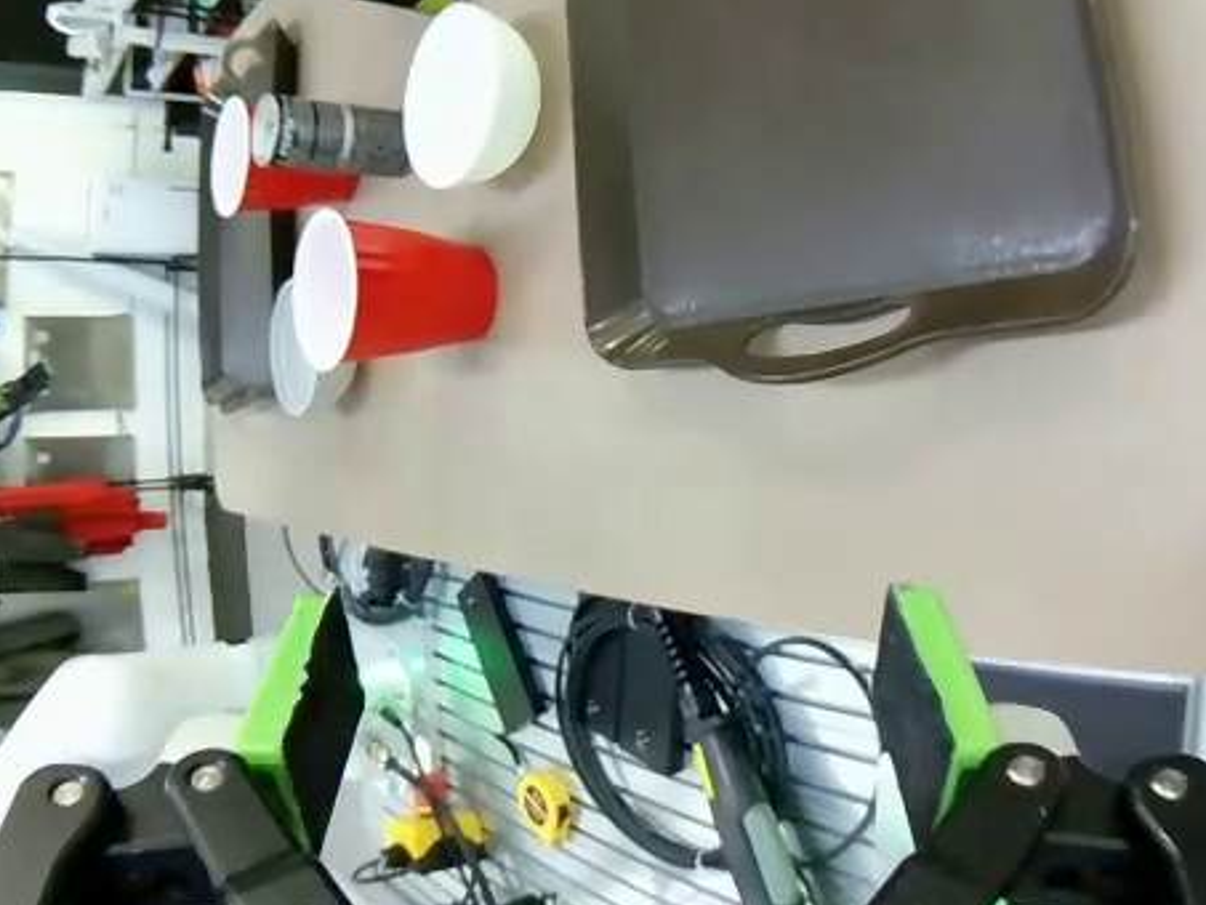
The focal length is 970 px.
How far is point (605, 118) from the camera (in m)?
0.50
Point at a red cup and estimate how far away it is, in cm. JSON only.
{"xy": [382, 291], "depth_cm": 54.7}
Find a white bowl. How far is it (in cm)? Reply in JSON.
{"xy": [475, 89], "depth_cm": 56.4}
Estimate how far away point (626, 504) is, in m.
0.51
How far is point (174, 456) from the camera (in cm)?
389.0
